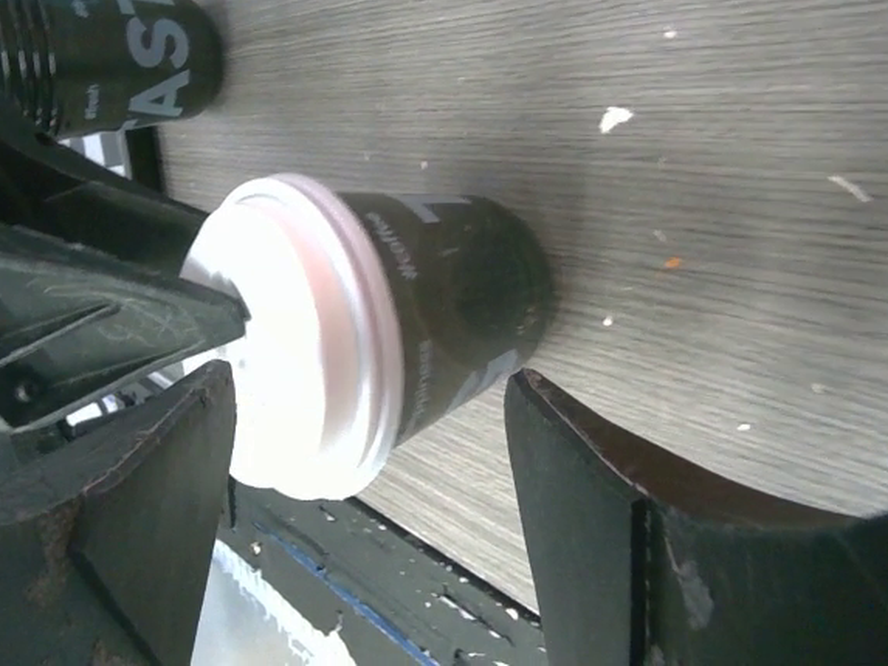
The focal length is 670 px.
**Question:** Is the gripper's aim off the white lid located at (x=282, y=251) by no more than 0.4 inches?
**Answer:** No

**Question:** What's the z-distance of the cup located at (x=392, y=287) from the camera, in inches? A rough figure will do.
**Answer:** 7

